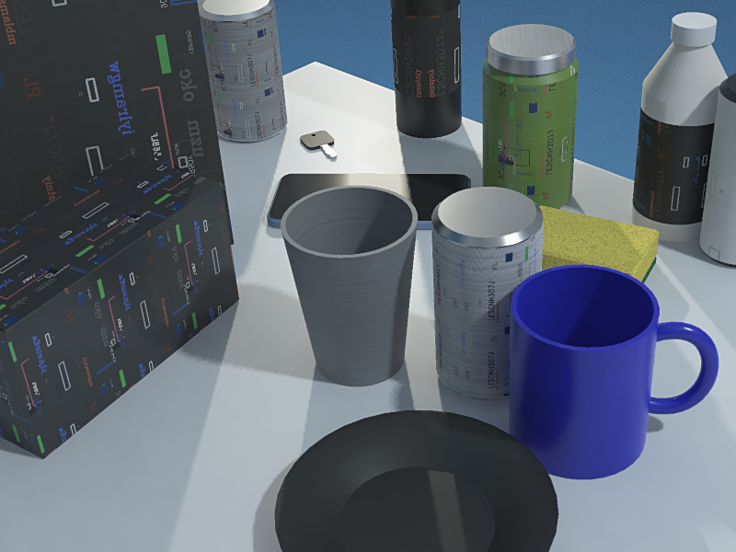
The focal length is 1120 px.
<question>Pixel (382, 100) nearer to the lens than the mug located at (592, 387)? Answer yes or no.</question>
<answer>no</answer>
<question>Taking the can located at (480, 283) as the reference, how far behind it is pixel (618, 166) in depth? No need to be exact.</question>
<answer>~164 centimeters</answer>
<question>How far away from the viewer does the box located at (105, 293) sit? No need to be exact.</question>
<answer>~69 centimeters</answer>
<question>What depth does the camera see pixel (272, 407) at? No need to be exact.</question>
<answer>~71 centimeters</answer>
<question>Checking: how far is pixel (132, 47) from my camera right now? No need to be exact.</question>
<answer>~77 centimeters</answer>
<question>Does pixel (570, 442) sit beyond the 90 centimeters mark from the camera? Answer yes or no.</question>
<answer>no</answer>
